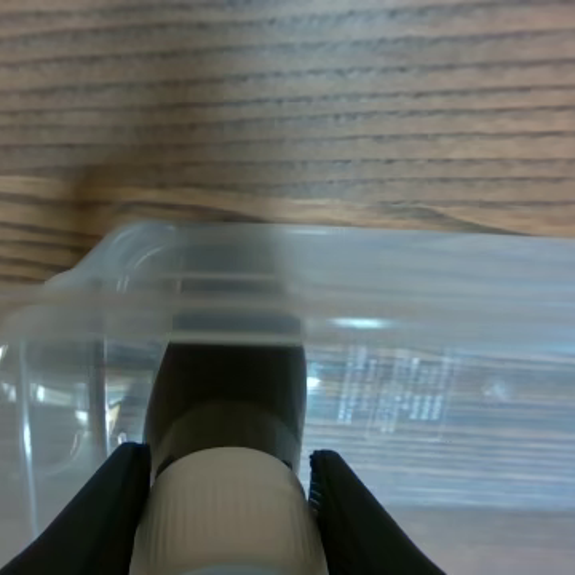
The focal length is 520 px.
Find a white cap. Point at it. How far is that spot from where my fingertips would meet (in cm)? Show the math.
Where the fingertips would meet: at (220, 472), depth ≈ 9.5 cm
White cap: at (229, 524), depth ≈ 6.8 cm
Forward = object depth - fingertip depth = 6.8 - 9.5 = -2.7 cm
Right of the fingertips ≈ 0.1 cm
Down from the fingertips ≈ -0.2 cm
Total distance = √(forward² + right² + down²) = √((-2.7)² + 0.1² + (-0.2)²) = 2.7 cm
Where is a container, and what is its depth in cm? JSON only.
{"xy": [519, 382], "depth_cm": 19.4}
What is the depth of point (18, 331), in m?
0.18
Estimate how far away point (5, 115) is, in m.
0.16
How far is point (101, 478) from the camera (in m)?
0.08
